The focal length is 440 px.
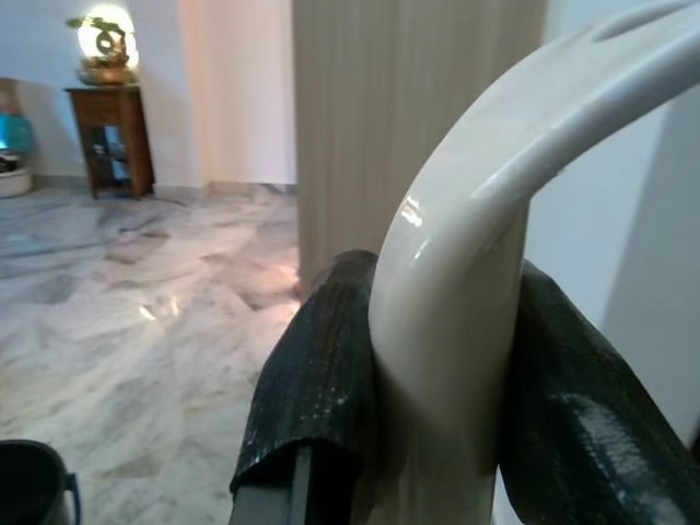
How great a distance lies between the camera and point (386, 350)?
0.060 m

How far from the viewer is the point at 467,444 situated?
63 millimetres

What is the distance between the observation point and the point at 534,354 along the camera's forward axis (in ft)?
0.192

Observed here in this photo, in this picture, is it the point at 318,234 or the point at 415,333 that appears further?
the point at 318,234

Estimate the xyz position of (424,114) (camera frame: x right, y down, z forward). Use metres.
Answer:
(0.143, -0.270, 0.838)

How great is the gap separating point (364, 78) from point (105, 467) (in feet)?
3.320

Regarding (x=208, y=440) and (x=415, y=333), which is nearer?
(x=415, y=333)

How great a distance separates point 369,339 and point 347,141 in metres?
0.852

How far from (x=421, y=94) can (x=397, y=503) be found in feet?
2.759

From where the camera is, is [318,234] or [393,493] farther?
[318,234]

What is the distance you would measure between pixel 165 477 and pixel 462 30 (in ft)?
3.561

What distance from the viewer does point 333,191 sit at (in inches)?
36.04

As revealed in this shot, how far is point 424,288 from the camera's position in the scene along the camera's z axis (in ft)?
0.184

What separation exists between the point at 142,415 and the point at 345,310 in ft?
4.206

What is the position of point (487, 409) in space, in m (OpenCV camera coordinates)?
(0.019, 0.022, 0.062)

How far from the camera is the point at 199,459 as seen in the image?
101.3cm

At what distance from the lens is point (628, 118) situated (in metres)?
0.062

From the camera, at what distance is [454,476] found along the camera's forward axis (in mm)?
66

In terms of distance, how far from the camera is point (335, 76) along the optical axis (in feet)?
2.763

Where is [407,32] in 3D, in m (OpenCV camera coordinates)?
(0.104, -0.404, 0.793)
